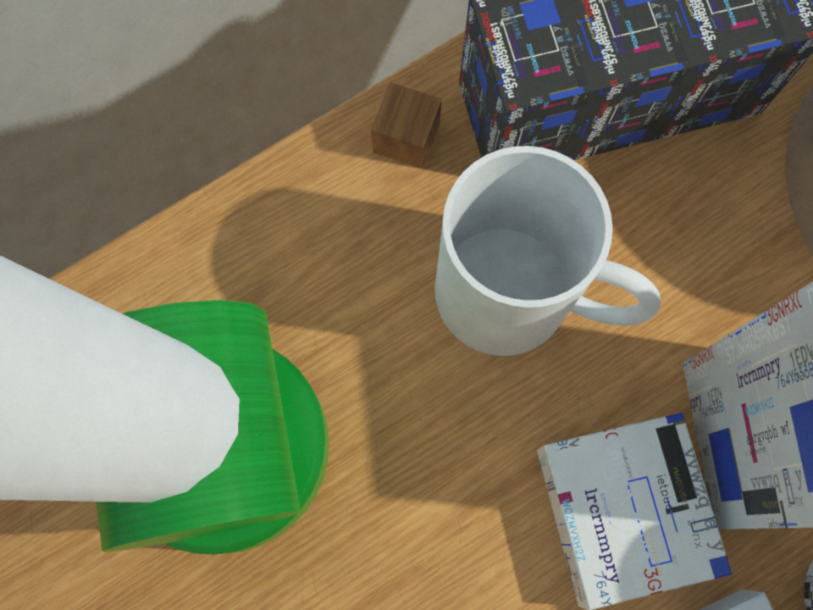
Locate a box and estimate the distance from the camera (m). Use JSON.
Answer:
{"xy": [633, 512], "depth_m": 0.466}

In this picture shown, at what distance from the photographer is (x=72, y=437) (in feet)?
0.820

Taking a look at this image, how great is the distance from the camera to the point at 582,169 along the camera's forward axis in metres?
0.421

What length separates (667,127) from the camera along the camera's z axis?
20.89 inches

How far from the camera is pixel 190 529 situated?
1.191 feet

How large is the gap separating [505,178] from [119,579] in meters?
0.287

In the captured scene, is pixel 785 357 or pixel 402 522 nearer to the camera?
pixel 785 357

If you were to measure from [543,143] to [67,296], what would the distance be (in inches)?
12.23

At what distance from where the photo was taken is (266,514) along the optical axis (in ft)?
1.235

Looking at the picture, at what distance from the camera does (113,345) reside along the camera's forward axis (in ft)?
0.891

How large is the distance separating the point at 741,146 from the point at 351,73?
2.574ft

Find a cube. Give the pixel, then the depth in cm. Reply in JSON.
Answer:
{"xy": [406, 124], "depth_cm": 51.5}

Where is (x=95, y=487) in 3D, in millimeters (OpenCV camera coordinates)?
(-97, 57, 289)

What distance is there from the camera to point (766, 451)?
0.412 metres

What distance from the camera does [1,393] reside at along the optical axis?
21.2 cm

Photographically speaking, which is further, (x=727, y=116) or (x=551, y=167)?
(x=727, y=116)

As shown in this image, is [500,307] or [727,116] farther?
[727,116]

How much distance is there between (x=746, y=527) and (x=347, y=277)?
245mm

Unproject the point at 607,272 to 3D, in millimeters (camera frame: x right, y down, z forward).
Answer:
(92, -15, 426)
